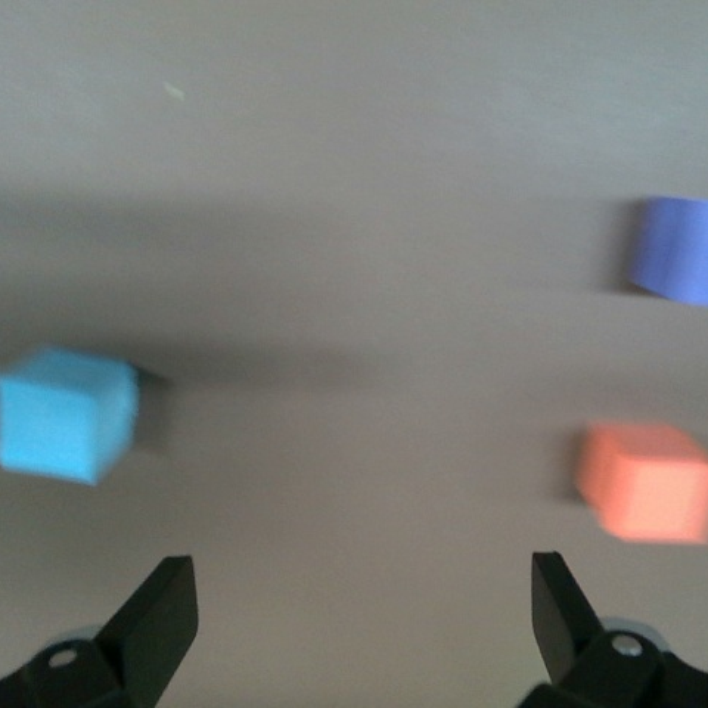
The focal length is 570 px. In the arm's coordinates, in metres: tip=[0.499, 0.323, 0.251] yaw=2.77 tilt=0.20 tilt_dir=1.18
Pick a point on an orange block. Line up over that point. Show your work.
Orange block: pixel (652, 486)
Where the gripper would land: (384, 326)
Error right in the picture ≈ 0.178 m
Error up in the picture ≈ -0.095 m
Picture right, in the arm's axes = (cos(yaw), sin(yaw)) = (cos(2.77), sin(2.77)) = (-0.932, 0.363)
Picture up, in the arm's axes = (-sin(yaw), cos(yaw)) = (-0.363, -0.932)
Move = error right · picture right + error up · picture up = 0.178 · (-0.932, 0.363) + (-0.095) · (-0.363, -0.932) = (-0.131, 0.153) m
New position = tip + move = (0.499, 0.323) + (-0.131, 0.153) = (0.368, 0.476) m
Distance to move = √((-0.131)² + 0.153²) = 0.201 m
Already lined up (within 0.02 m)? 0.201 ≥ 0.02, so no
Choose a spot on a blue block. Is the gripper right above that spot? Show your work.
Blue block: pixel (65, 404)
Where the gripper would land: (384, 326)
Error right in the picture ≈ -0.200 m
Error up in the picture ≈ -0.031 m
Picture right, in the arm's axes = (cos(yaw), sin(yaw)) = (cos(2.77), sin(2.77)) = (-0.932, 0.363)
Picture up, in the arm's axes = (-sin(yaw), cos(yaw)) = (-0.363, -0.932)
Move = error right · picture right + error up · picture up = -0.200 · (-0.932, 0.363) + (-0.031) · (-0.363, -0.932) = (0.198, -0.044) m
New position = tip + move = (0.499, 0.323) + (0.198, -0.044) = (0.697, 0.279) m
Distance to move = √(0.198² + (-0.044)²) = 0.203 m
Lined up (within 0.02 m)? 0.203 ≥ 0.02, so no
